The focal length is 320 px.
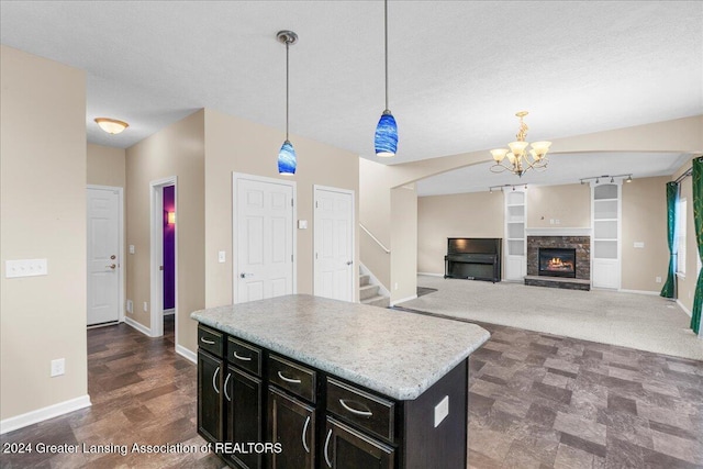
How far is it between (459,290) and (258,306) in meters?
6.66

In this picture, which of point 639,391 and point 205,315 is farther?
point 639,391

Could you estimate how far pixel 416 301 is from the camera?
262 inches

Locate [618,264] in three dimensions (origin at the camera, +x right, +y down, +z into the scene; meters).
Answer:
(6.48, 0.72, 7.83)

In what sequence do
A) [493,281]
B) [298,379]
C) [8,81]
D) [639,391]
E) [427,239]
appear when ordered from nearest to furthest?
[298,379], [8,81], [639,391], [493,281], [427,239]

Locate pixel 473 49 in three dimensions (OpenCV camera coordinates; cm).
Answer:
(90, -136, 238)

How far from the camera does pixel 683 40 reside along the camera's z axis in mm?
2227

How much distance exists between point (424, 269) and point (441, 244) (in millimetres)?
1052

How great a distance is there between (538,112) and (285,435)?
12.7ft

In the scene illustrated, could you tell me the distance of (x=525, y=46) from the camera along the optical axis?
2.33 m

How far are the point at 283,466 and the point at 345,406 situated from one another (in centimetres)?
59

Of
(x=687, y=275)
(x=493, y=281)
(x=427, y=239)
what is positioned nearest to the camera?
(x=687, y=275)

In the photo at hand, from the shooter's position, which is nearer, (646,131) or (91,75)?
(91,75)

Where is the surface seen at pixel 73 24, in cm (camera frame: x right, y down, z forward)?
(-180, -135, 209)

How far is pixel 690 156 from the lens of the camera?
5.16m

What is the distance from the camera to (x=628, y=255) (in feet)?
25.2

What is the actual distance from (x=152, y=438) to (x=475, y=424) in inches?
91.9

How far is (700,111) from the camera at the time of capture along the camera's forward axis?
3496mm

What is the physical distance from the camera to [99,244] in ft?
15.6

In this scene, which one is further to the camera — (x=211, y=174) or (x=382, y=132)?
(x=211, y=174)

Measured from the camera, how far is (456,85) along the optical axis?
2.95 meters

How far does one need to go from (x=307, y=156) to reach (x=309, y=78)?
1756 millimetres

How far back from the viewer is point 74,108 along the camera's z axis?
263 cm
